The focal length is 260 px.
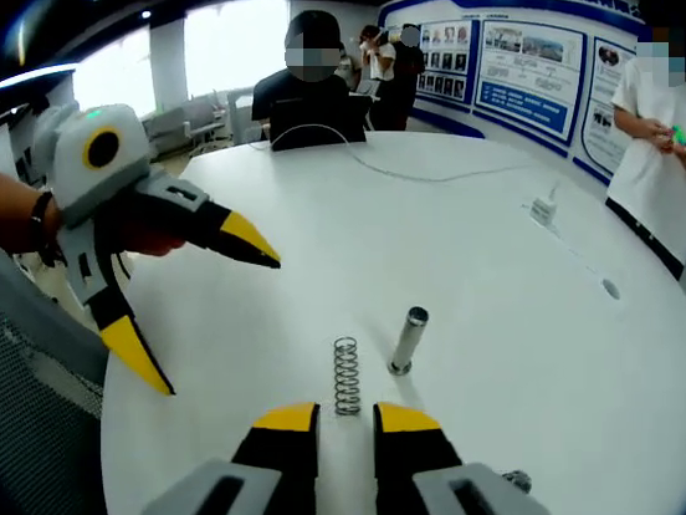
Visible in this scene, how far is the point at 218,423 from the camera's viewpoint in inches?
5.05

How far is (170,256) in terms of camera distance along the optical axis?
0.258 metres

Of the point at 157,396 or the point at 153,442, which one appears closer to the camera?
the point at 153,442

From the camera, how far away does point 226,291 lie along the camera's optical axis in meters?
0.218

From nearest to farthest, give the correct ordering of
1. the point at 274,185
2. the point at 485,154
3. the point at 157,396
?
1. the point at 157,396
2. the point at 274,185
3. the point at 485,154

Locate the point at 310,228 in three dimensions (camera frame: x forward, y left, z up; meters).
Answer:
(0.295, 0.037, 0.033)

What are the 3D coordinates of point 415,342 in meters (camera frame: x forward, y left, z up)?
(0.140, -0.042, -0.048)

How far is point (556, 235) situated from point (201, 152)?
13.066ft

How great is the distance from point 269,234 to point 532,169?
0.752m

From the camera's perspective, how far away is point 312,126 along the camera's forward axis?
53.0 cm

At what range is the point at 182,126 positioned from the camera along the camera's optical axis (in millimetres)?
3171

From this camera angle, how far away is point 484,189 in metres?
0.415

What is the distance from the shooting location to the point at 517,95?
163.2 centimetres

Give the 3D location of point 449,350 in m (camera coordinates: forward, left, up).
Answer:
(0.175, -0.079, -0.068)

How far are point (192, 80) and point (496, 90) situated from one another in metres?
4.126

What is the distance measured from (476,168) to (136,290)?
0.641 meters

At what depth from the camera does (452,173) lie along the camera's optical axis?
463 millimetres

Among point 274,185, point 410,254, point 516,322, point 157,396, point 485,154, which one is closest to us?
point 157,396

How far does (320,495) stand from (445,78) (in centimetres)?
350.3

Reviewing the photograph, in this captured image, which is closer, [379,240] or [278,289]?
[278,289]

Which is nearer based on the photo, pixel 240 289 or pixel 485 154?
pixel 240 289

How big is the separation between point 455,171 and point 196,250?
0.474 metres

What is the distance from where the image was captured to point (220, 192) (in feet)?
1.264
